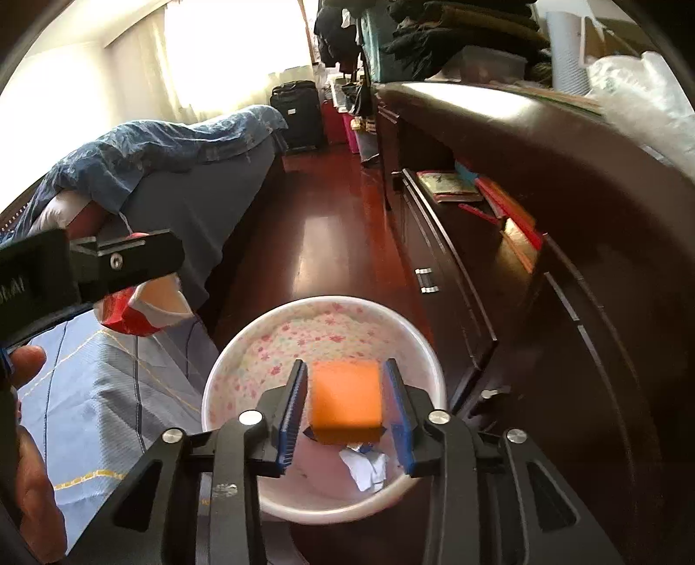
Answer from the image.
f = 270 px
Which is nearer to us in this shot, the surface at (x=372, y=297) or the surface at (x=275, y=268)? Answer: I'd say the surface at (x=372, y=297).
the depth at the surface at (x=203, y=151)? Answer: 73.2 centimetres or so.
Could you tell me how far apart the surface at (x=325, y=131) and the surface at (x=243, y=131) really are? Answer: Around 143.1 centimetres, point to point.
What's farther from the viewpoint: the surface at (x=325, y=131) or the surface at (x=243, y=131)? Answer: The surface at (x=325, y=131).
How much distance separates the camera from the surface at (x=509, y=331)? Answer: Estimated at 24.3 centimetres.
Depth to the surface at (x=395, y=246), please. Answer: It's about 105.5 centimetres away.
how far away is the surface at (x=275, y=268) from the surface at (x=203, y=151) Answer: Looks like 54.9 centimetres.
